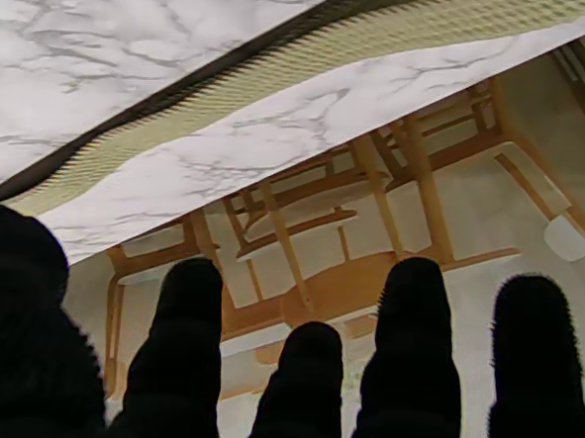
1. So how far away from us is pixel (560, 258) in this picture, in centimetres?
58.6 cm
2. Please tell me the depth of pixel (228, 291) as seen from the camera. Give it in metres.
0.659 m
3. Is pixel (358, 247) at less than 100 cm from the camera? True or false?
true
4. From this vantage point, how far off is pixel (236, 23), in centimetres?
24.5 cm
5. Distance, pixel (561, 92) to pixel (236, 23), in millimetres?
516 mm
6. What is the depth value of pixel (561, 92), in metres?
0.630 m
